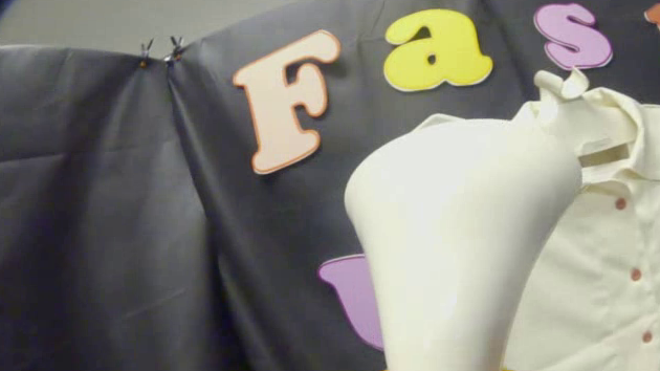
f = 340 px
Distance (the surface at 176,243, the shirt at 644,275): 0.819 m
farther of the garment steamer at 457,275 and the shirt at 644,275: the shirt
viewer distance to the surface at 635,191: 0.257 m
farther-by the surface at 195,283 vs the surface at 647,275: 0.448 m
